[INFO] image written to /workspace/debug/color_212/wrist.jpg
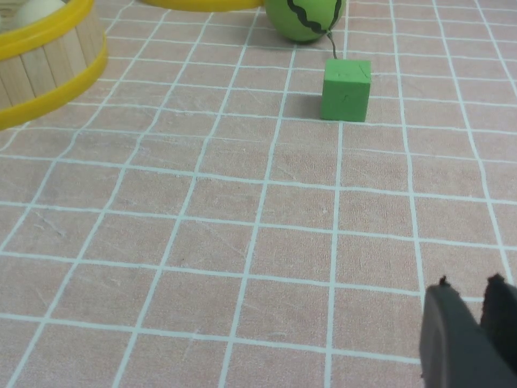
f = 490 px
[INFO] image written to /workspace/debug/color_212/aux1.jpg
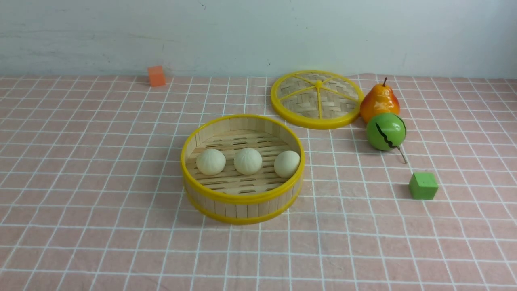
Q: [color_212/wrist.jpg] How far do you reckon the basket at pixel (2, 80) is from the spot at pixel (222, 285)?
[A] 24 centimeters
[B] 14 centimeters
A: A
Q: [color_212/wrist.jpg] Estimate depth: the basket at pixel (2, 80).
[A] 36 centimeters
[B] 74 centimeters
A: A
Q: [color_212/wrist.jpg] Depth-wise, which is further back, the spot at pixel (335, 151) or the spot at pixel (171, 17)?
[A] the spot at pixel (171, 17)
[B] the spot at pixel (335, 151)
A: A
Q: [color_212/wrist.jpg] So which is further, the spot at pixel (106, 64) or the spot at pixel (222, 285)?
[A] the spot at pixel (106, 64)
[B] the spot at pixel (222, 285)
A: A
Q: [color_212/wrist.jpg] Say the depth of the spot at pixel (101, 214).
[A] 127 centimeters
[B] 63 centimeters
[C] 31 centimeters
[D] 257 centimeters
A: C
